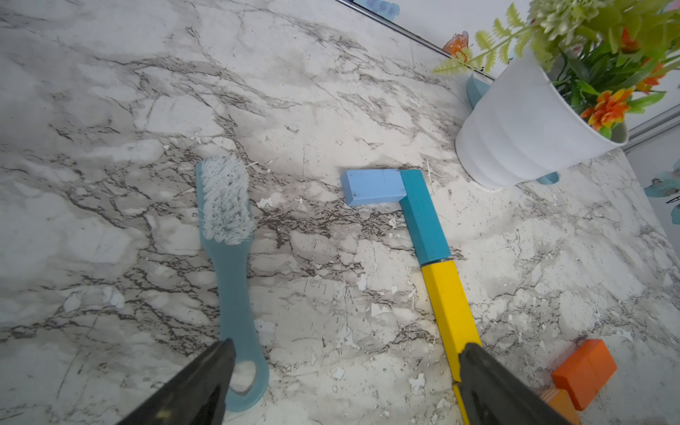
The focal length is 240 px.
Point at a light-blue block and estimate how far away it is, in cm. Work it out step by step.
Position in the image: (369, 186)
Opposite edges: (372, 169), (375, 203)
Size in the image = √((375 - 372)² + (203 - 169)²) = 34 px
True size ≈ 3.1 cm
Distance = focal length × true size / size in the image = 240 × 3.1 / 34 = 21.9 cm
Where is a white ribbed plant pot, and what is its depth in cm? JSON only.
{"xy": [522, 137], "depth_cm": 23.3}
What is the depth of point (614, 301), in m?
0.326
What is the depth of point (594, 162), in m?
0.463
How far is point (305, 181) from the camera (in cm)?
21.7
